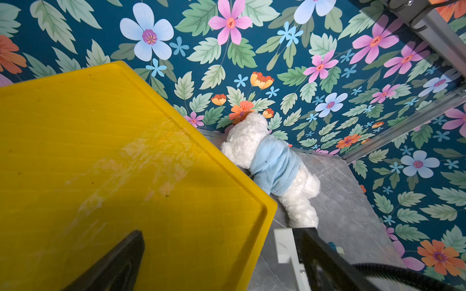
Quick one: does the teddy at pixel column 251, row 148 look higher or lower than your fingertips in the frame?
The teddy at pixel column 251, row 148 is higher in the frame.

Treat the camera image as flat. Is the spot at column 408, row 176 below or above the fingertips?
The spot at column 408, row 176 appears above the fingertips in the camera image.

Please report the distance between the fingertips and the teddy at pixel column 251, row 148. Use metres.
Looks like 0.294 metres.

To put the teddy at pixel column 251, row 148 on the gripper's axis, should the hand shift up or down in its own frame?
Move the gripper down.

